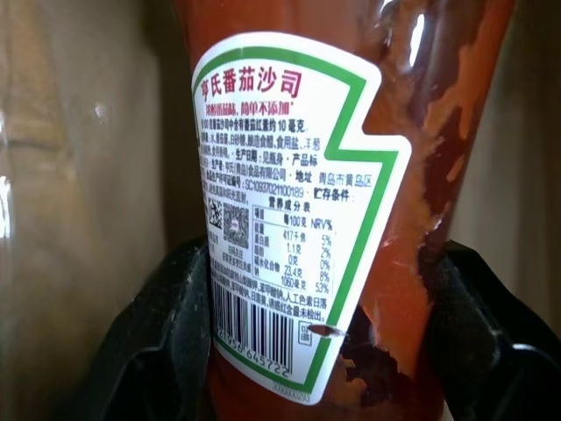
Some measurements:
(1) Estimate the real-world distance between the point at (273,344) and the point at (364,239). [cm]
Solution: I'd say 2.7 centimeters.
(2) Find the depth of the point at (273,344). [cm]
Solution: Around 6.8 centimeters.
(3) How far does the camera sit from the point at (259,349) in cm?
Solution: Roughly 7.0 centimeters.
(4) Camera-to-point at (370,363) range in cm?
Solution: Maybe 6.8 centimeters.
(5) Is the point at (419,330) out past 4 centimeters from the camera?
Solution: Yes
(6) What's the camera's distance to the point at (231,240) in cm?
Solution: I'd estimate 6.9 centimeters.
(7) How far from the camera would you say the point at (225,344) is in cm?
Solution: Its depth is about 7.6 centimeters.
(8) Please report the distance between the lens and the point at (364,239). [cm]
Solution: Around 6.1 centimeters.
